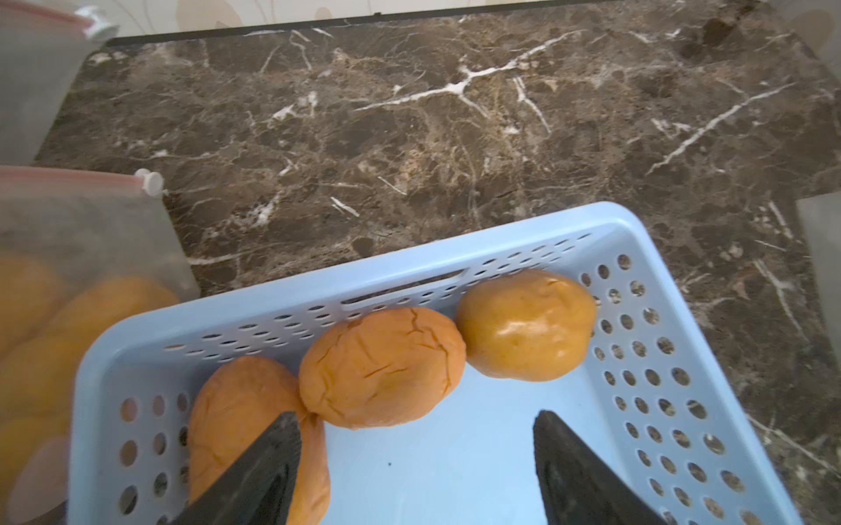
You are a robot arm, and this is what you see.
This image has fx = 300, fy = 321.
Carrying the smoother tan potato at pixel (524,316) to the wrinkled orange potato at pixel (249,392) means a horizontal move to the left in the frame.
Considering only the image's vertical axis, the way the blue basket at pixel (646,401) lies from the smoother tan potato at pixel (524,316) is down.
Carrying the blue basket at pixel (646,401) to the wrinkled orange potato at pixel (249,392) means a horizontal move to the left in the frame.
